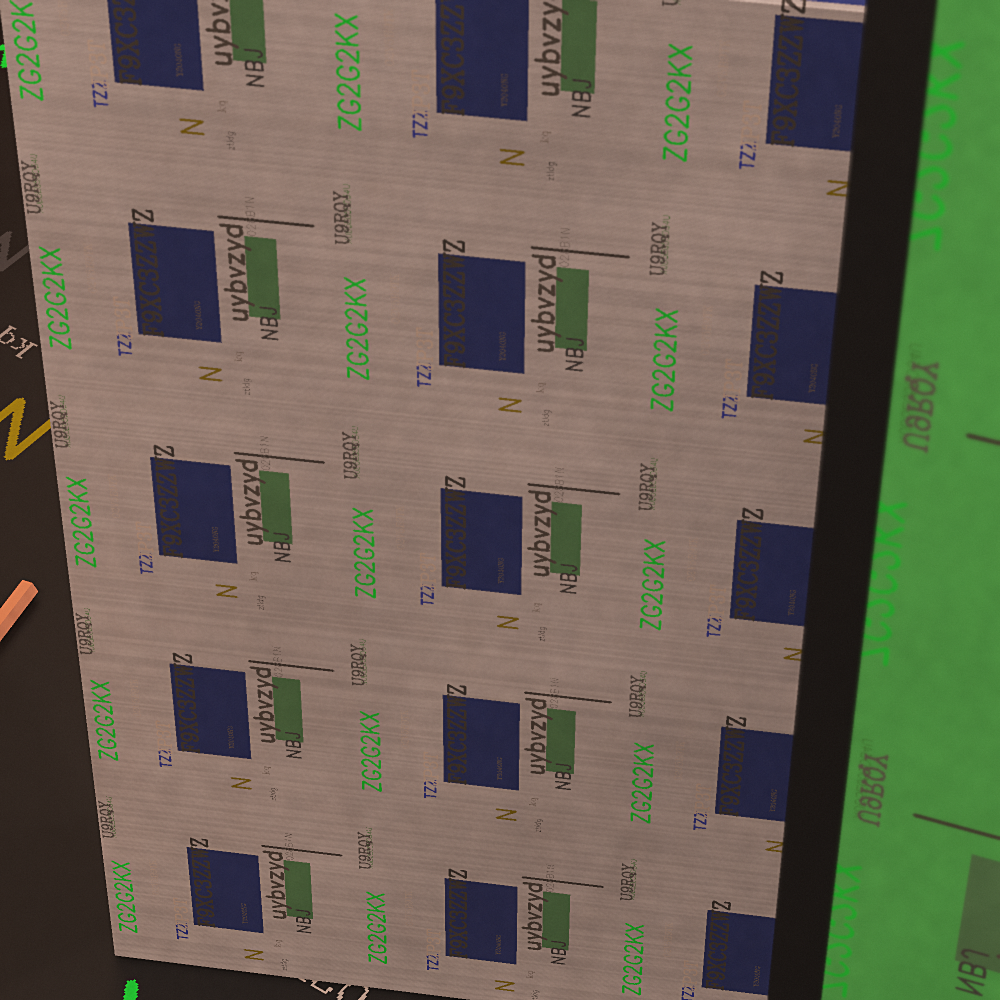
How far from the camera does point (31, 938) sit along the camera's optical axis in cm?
77.5

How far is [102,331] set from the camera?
63.5cm

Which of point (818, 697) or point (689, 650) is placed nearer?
point (818, 697)

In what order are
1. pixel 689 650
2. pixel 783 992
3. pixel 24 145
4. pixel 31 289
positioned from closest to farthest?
pixel 783 992, pixel 24 145, pixel 689 650, pixel 31 289

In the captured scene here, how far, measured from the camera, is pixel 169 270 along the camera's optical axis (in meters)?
0.621

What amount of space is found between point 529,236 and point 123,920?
0.785 ft

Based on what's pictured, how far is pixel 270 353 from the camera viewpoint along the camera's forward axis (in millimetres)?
632

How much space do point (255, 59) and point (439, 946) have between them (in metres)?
0.251

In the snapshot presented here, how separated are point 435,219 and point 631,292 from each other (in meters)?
0.040

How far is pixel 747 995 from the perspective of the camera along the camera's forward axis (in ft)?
2.440

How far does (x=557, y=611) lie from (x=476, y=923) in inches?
4.20

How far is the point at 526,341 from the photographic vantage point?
61.9cm

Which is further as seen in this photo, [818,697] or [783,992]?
[783,992]

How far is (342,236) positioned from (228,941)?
22.0 centimetres

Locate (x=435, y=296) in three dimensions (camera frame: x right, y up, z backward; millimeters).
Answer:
(-13, 40, -615)

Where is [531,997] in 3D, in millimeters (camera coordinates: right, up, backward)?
(8, -119, -756)

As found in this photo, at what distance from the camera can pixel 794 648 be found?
0.665 metres

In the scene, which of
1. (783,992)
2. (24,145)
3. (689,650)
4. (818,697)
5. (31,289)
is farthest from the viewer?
(31,289)

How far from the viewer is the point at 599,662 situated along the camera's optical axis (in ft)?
2.219

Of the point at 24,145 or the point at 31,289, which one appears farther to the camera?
the point at 31,289

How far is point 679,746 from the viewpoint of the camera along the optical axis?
69.0 centimetres

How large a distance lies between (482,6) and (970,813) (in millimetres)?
182

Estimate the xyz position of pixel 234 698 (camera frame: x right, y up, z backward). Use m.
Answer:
(-0.059, -0.044, -0.702)
